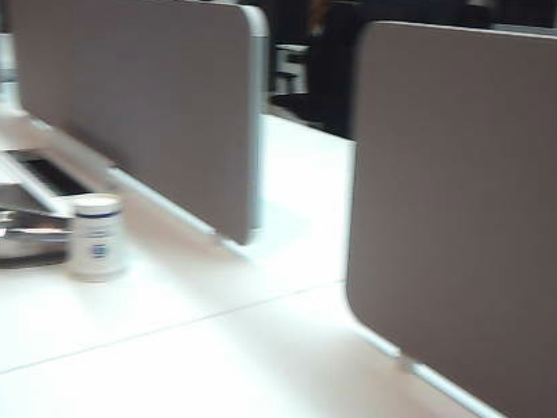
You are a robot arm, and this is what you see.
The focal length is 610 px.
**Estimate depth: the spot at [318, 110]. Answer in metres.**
2.594 m

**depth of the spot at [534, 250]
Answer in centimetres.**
46.5 cm

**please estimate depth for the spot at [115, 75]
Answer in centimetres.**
110.3 cm

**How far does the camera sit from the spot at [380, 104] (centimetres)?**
58.0 cm

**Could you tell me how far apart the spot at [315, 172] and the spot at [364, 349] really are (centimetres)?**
75.4 cm

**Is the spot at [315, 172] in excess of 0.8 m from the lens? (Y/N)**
Y

